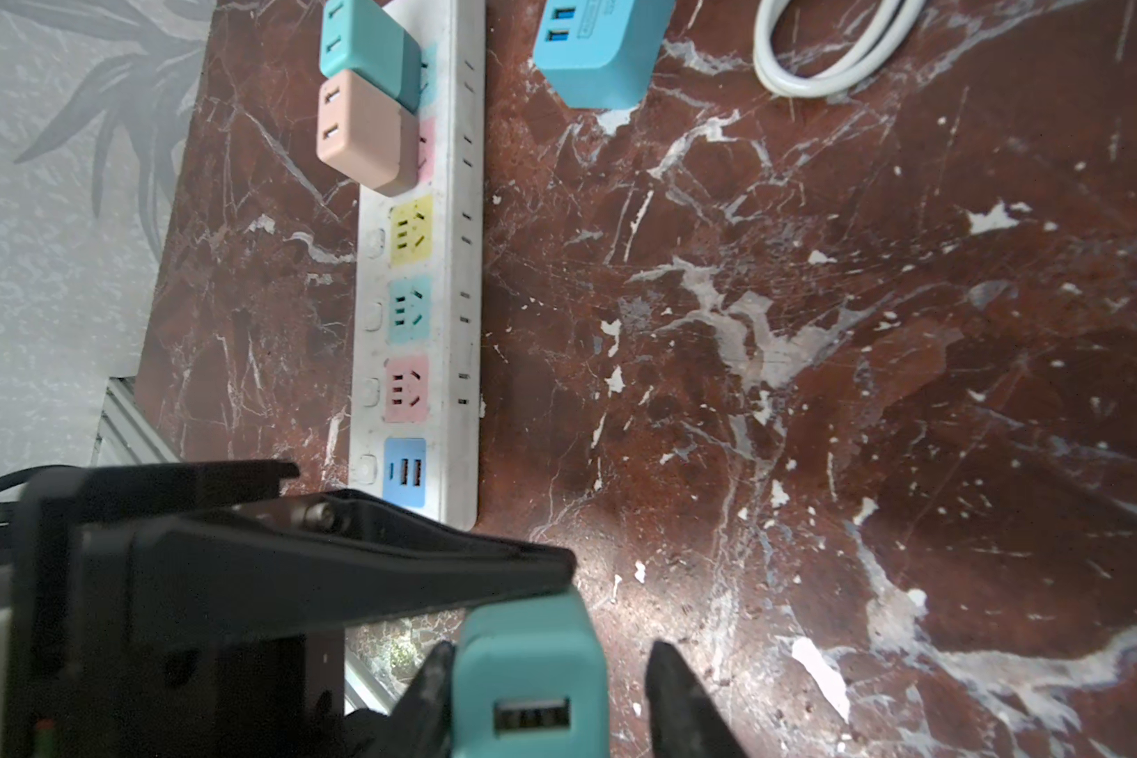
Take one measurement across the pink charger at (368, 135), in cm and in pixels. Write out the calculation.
Physical size ~ 4.5 cm
Edges: (345, 174), (390, 98)
Size in the image = sqrt((390 - 345)**2 + (174 - 98)**2) = 88 px
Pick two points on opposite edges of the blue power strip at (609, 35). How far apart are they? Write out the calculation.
Physical size ~ 5.7 cm
Edges: (542, 19), (659, 48)
Size in the image = sqrt((659 - 542)**2 + (48 - 19)**2) = 121 px
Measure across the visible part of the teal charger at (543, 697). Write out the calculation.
Physical size ~ 2.5 cm
Edges: (452, 697), (607, 697)
Size in the image = 607 - 452 = 155 px
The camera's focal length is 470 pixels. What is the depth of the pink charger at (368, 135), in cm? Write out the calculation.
Distance from the camera = focal length * physical size / size in the image = 470 * 4.5 / 88 = 24.0 cm
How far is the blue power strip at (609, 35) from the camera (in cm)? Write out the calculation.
Distance from the camera = focal length * physical size / size in the image = 470 * 5.7 / 121 = 22.1 cm
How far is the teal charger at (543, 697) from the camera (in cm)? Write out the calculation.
Distance from the camera = focal length * physical size / size in the image = 470 * 2.5 / 155 = 7.6 cm
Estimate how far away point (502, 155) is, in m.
0.275
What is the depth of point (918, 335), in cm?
16.5
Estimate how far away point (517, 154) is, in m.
0.269
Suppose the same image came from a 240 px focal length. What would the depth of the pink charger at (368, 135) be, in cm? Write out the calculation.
Distance from the camera = focal length * physical size / size in the image = 240 * 4.5 / 88 = 12.3 cm
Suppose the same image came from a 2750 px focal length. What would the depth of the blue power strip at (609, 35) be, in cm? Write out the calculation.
Distance from the camera = focal length * physical size / size in the image = 2750 * 5.7 / 121 = 129.5 cm
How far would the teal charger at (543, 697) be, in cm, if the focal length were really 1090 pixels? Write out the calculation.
Distance from the camera = focal length * physical size / size in the image = 1090 * 2.5 / 155 = 17.6 cm
